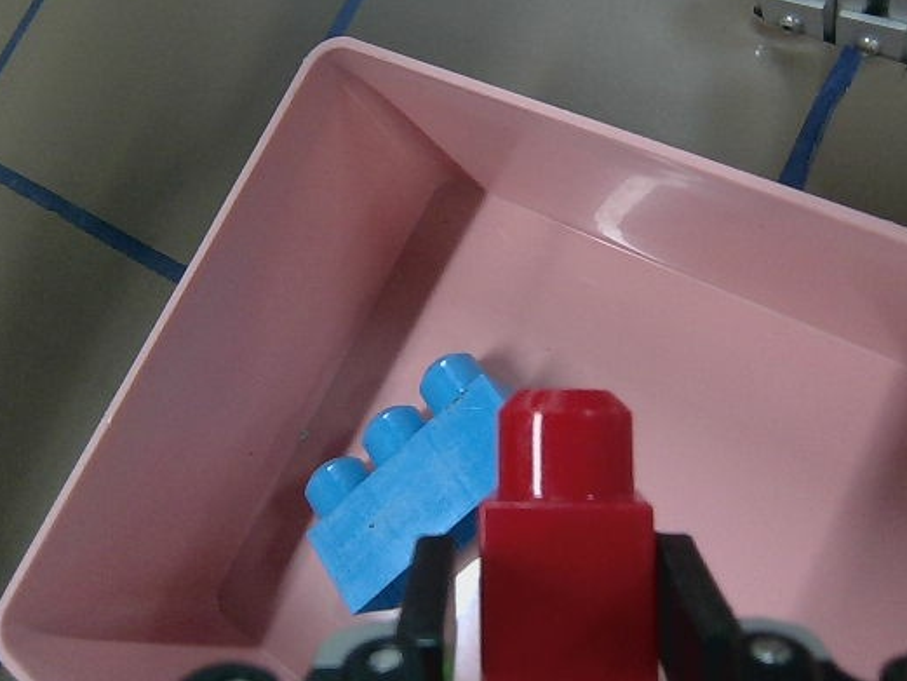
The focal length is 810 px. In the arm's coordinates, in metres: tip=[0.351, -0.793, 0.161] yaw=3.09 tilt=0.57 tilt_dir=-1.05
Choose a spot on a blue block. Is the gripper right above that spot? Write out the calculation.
Blue block: at (432, 474)
Where the gripper would land: (552, 582)
Error right in the image ≈ -0.079 m
Error up in the image ≈ 0.041 m
Image right, in the arm's axes = (cos(yaw), sin(yaw)) = (cos(3.09), sin(3.09)) = (-0.999, 0.052)
Image up, in the arm's axes = (-sin(yaw), cos(yaw)) = (-0.052, -0.999)
Move = error right · image right + error up · image up = -0.079 · (-0.999, 0.052) + 0.041 · (-0.052, -0.999) = (0.077, -0.045) m
Target = tip + move = (0.351, -0.793) + (0.077, -0.045) = (0.428, -0.838) m
Length of the move = √(0.077² + (-0.045)²) = 0.089 m
Lined up (within 0.02 m)? 0.089 ≥ 0.02, so no
